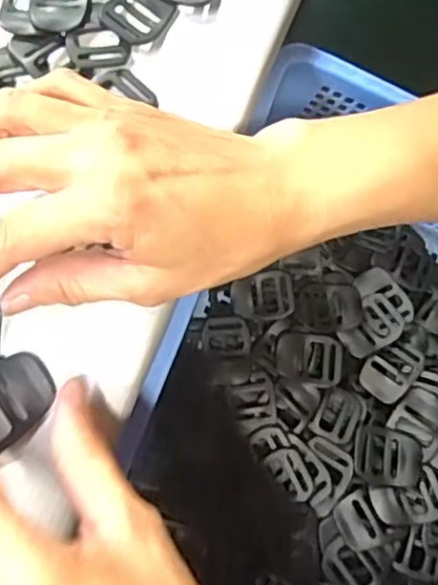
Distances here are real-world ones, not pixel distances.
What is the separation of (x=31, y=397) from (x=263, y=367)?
183 mm

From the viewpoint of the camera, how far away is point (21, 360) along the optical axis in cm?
26.1

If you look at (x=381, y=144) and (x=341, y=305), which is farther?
(x=341, y=305)

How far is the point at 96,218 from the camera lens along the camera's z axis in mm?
208

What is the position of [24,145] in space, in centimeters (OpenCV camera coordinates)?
(-6.6, -5.0, 21.5)

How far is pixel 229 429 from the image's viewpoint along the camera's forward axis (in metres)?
0.40

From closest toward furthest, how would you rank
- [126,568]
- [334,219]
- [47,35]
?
[126,568] → [334,219] → [47,35]

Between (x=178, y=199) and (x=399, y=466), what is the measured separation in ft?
0.83

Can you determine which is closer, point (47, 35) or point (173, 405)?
point (47, 35)

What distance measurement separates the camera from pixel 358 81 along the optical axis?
35.5cm

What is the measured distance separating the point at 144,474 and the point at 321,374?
0.382 ft

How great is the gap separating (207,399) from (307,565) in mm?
97

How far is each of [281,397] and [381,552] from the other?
0.298 feet

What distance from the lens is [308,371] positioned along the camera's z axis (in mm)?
413

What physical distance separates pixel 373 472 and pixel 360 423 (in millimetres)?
26

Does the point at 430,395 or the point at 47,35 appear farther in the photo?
the point at 430,395

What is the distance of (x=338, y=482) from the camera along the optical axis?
403 millimetres

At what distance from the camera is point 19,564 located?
0.645 ft

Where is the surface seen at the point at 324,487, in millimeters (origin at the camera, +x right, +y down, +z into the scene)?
(57, 103, 399)

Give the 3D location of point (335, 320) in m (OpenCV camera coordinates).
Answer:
(0.071, 0.014, 0.420)

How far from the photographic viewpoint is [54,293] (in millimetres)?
243

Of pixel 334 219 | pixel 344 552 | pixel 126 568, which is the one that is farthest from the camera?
pixel 344 552

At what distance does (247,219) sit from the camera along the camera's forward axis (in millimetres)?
227
